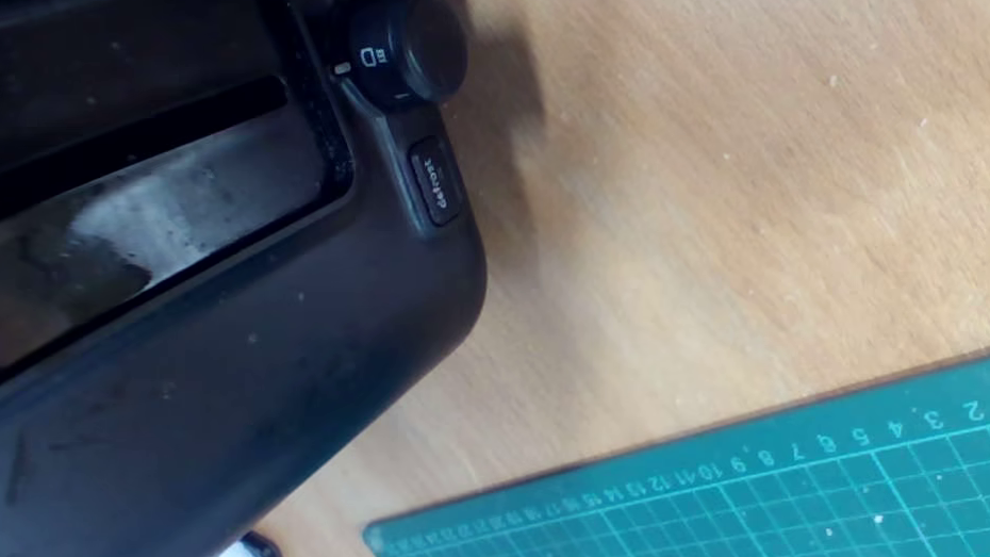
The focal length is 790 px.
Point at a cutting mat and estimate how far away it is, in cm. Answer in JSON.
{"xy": [853, 552], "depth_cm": 33.6}
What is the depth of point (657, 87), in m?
0.28
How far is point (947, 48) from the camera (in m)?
0.23
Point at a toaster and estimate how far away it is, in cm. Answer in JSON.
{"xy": [213, 360], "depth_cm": 19.5}
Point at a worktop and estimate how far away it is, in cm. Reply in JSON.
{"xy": [745, 180], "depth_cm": 27.7}
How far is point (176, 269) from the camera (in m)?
0.19
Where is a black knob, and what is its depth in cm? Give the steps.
Location: (411, 47)
Endpoints: (350, 57), (465, 34)
Size in pixels = √((465 - 350)² + (57 - 34)²) = 117 px
Actual size ≈ 3.7 cm
Distance = focal length × actual size / size in pixels = 790 × 3.7 / 117 = 25.0 cm
